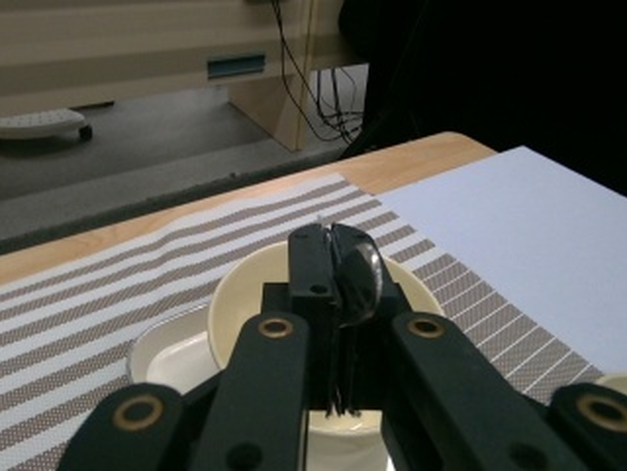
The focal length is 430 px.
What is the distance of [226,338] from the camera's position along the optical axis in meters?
0.206

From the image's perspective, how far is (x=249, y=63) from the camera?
139.4 cm

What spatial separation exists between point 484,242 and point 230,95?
1.785m

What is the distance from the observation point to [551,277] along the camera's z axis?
36.6cm

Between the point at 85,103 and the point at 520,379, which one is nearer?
the point at 520,379

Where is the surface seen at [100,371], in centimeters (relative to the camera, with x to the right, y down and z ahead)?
(-12.7, 8.1, 24.3)

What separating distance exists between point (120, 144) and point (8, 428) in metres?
1.575

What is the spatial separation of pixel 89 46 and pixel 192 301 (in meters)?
1.099

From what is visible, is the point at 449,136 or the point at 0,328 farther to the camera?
the point at 449,136

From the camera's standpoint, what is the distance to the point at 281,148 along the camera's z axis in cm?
173.8

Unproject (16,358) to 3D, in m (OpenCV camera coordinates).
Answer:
(-0.179, 0.074, 0.241)

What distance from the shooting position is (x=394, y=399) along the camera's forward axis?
7.7cm

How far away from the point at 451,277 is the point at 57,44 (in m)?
1.162

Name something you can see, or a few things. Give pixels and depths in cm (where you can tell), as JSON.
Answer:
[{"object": "bowl", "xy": [251, 287], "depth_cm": 23.7}, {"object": "spoon", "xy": [353, 275]}]

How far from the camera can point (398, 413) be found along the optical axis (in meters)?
0.075

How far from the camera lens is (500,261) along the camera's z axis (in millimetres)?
374

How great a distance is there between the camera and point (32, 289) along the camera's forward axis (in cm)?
28.6
